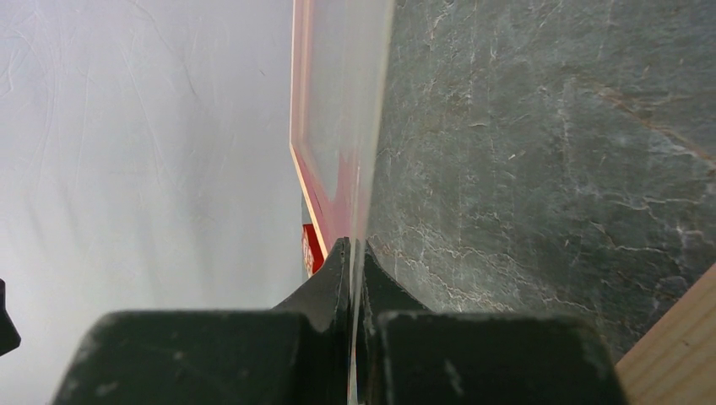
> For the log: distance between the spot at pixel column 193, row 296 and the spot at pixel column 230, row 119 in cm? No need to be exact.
32
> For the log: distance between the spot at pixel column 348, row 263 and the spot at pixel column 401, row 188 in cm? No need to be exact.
11
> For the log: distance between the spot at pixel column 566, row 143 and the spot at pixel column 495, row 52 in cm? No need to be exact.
5
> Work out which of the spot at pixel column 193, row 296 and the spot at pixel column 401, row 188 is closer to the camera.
spot at pixel column 401, row 188
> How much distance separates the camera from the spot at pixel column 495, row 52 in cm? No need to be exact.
13
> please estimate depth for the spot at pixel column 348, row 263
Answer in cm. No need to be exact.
11
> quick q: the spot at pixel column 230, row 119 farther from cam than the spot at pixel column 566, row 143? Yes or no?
yes
